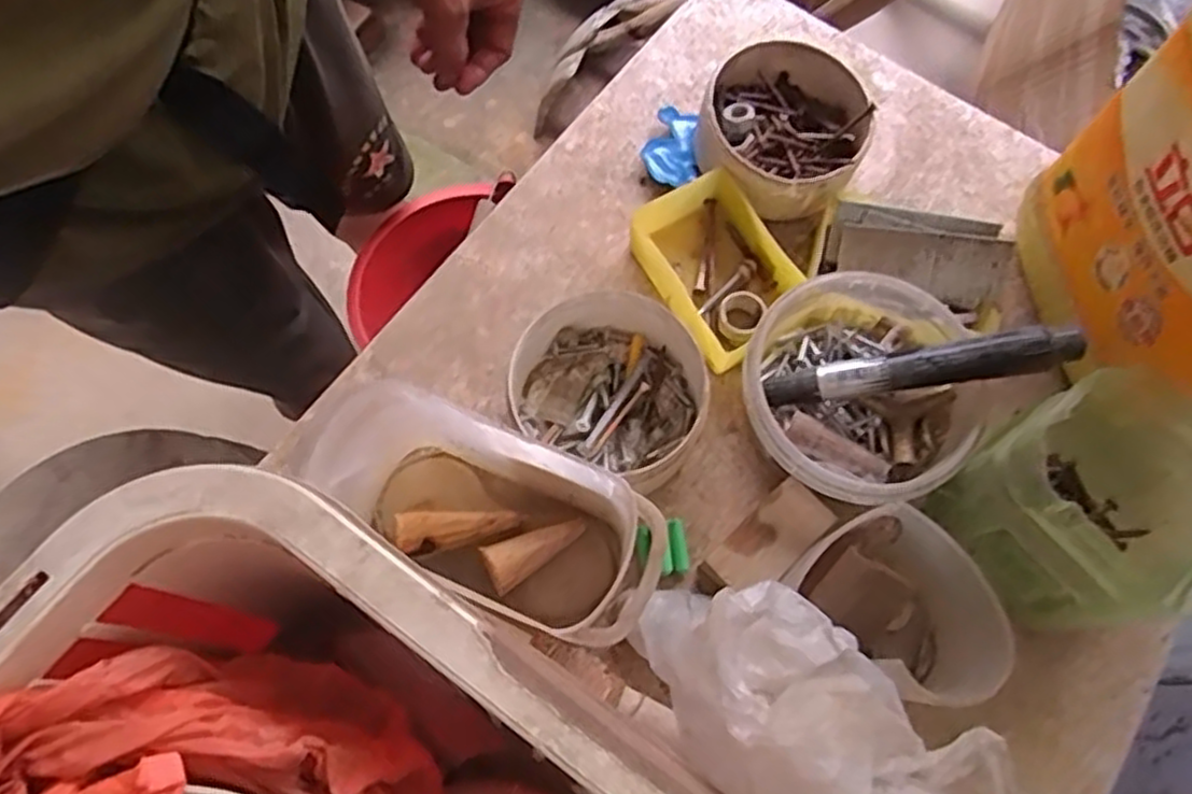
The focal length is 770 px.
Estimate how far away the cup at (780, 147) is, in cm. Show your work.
Opposite edges: (784, 40), (784, 221)
Actual span across the line of sight ≈ 10.4 cm
Span in the image = 221 − 40 = 181 px
Depth = focal length × actual span / span in the image = 770 × 10.4 / 181 = 44.2 cm
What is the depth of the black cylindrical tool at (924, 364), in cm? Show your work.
Opposite edges: (764, 388), (1085, 343)
Actual span across the line of sight ≈ 14.8 cm
Span in the image = √((1085 − 764)² + (388 − 343)²) = 324 px
Depth = focal length × actual span / span in the image = 770 × 14.8 / 324 = 35.2 cm
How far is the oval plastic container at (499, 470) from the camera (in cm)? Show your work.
Opposite edges: (301, 427), (657, 586)
Actual span across the line of sight ≈ 17.3 cm
Span in the image = √((657 − 301)² + (586 − 427)²) = 390 px
Depth = focal length × actual span / span in the image = 770 × 17.3 / 390 = 34.2 cm
